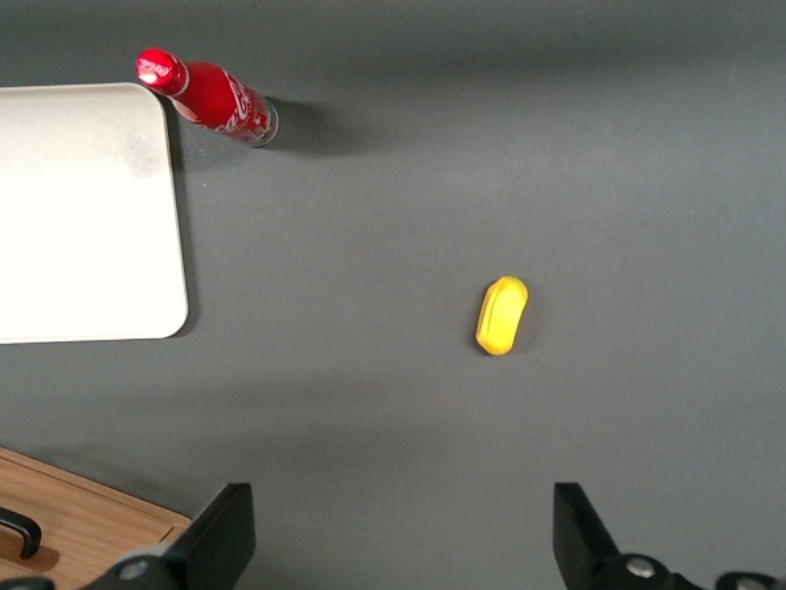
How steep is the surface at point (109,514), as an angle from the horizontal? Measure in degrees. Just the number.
86

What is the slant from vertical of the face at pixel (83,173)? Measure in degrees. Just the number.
90

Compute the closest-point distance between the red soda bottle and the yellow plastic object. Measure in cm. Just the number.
26.5

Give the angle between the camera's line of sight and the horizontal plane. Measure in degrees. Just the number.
82

